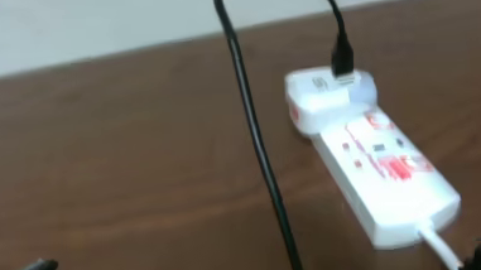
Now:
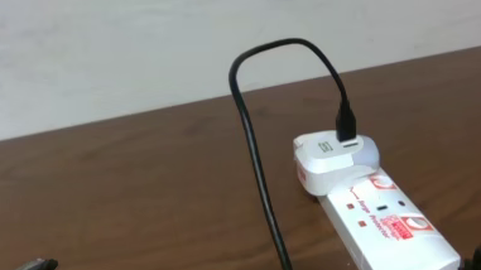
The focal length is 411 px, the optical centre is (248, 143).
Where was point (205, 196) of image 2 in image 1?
[191, 137]
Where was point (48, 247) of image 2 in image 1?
[26, 192]
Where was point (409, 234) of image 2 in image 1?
[407, 174]
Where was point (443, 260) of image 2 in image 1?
[443, 201]
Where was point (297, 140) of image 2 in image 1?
[289, 77]
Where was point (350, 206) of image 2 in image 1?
[345, 145]
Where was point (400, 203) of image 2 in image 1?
[398, 142]
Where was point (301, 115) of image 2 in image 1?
[293, 54]
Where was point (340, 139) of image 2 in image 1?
[335, 74]
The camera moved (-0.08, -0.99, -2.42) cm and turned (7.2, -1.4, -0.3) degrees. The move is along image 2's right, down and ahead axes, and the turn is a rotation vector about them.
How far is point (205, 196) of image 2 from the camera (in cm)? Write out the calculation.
Same point in image 1: (191, 137)
Lens distortion: small
Without the rotation = (191, 137) rotated by (-7.2, 1.4, 0.3) degrees = (201, 189)
Parallax in y = 189 - 196 = -7 px, too small to triangulate
Estimated depth: about 41.8 cm
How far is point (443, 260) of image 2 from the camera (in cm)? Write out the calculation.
Same point in image 1: (443, 201)
Lens distortion: small
Without the rotation = (443, 201) rotated by (-7.2, 1.4, 0.3) degrees = (460, 257)
Parallax in x = 460 - 443 = 17 px
Pixels from centre = 460 - 248 = 212 px
Depth = (focal length * move right - pixels from centre * move ahead) / parallax = (411 * (-0.08) - 212 * (-2.42)) / 17 = (-32.88 - (-513.04)) / 17 = 480.16 / 17 = 28.2 cm
